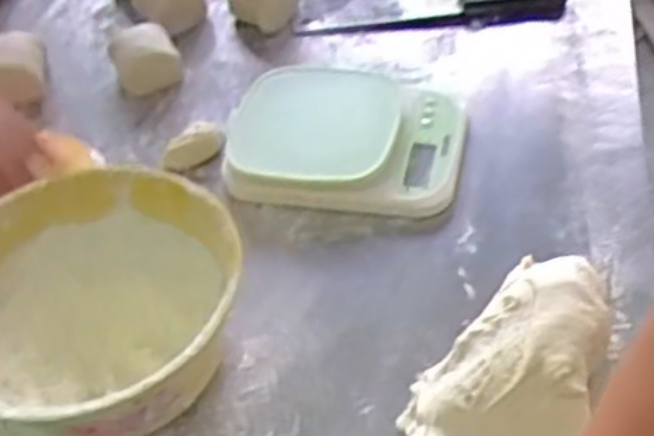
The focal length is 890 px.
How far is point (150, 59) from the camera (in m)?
0.837
